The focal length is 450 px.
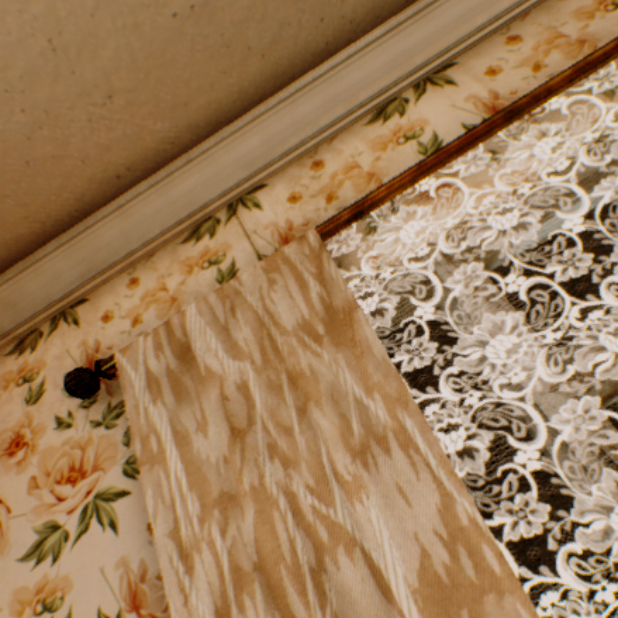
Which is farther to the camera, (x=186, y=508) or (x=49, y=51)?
(x=49, y=51)

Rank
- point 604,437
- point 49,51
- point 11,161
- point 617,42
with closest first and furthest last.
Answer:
point 604,437 < point 617,42 < point 49,51 < point 11,161

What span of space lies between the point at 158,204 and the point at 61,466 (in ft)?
3.24

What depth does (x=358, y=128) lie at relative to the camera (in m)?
1.72

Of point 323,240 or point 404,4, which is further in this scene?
point 404,4

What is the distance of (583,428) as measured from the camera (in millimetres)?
986

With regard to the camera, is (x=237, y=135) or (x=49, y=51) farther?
(x=237, y=135)

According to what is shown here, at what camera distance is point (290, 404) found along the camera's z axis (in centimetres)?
115

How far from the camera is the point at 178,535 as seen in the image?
1.10 m

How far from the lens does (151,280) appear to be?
176cm

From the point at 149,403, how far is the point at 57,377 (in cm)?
58

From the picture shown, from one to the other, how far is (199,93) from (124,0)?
317 mm

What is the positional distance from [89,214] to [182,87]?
1.98 ft

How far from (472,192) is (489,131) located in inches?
6.7

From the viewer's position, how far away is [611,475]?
907 millimetres

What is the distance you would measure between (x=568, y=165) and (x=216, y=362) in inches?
47.2

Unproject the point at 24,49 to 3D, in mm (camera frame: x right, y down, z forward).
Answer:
(-797, -724, 1480)

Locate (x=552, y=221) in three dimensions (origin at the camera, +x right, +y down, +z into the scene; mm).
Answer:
(752, -264, 1346)

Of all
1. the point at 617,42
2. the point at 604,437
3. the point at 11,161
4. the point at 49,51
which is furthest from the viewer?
the point at 11,161

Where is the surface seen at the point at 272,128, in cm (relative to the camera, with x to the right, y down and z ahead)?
(-12, -66, 179)

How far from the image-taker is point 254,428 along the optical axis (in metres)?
1.16

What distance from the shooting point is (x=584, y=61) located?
1.31 meters

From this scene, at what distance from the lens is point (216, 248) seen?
171 centimetres
